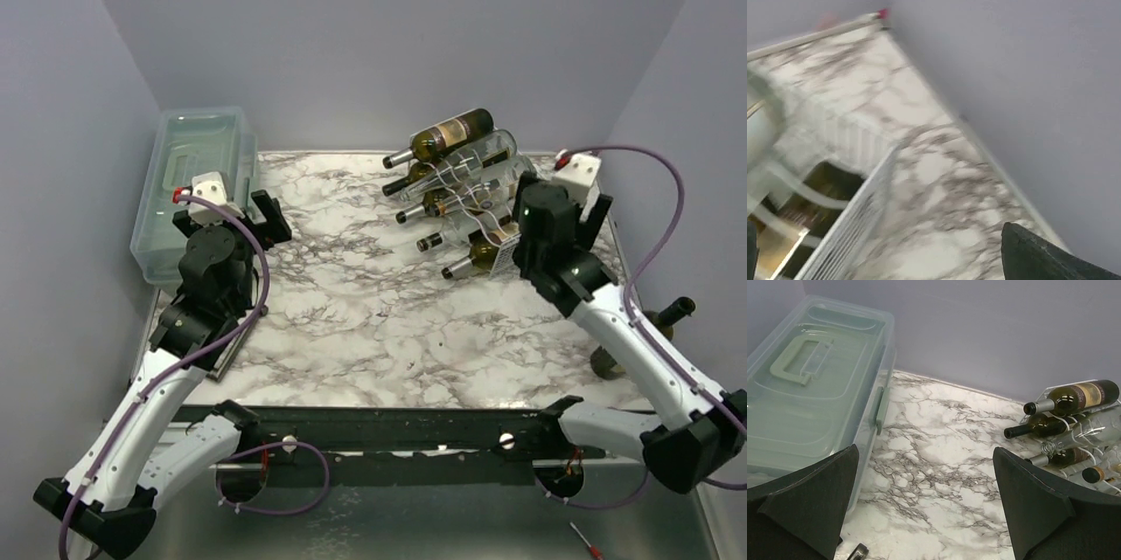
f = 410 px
What is the depth value of the wine rack at (830,261)?
A: 70.1 centimetres
B: 48.3 centimetres
C: 33.2 centimetres
D: 101.9 centimetres
C: 33.2 centimetres
how much deeper in the frame is the spot at (1058,149) than the spot at (751,207)
A: 17.0 centimetres
B: 9.1 centimetres
C: 4.9 centimetres
A: 17.0 centimetres
What's the camera's distance to the spot at (928,256)?
A: 77.0 centimetres
B: 214.9 centimetres
C: 128.6 centimetres
D: 46.1 centimetres
D: 46.1 centimetres
What's the depth of the spot at (1102,238) in this frame?
A: 50.1 centimetres
B: 12.2 centimetres
C: 6.0 centimetres
D: 24.7 centimetres
A: 50.1 centimetres
What is the distance between the camera and the spot at (747,6)?
A: 244.3 centimetres
B: 116.3 centimetres
C: 26.4 centimetres
D: 55.4 centimetres
D: 55.4 centimetres
At what distance from the camera does the spot at (1051,171) appear?
A: 5.2 centimetres
B: 24.5 centimetres
C: 53.3 centimetres
D: 11.3 centimetres
C: 53.3 centimetres
